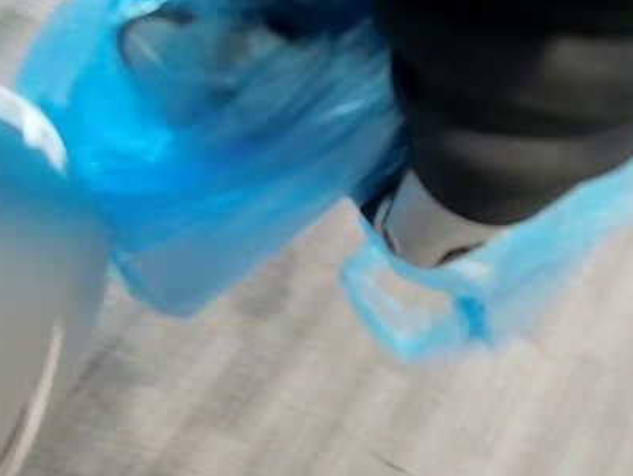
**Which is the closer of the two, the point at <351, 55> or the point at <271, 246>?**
The closer one is the point at <351, 55>.

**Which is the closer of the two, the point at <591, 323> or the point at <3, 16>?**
The closer one is the point at <3, 16>.

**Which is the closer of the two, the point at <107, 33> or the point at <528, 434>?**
The closer one is the point at <107, 33>.

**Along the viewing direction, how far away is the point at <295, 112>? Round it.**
It's about 8 cm away.

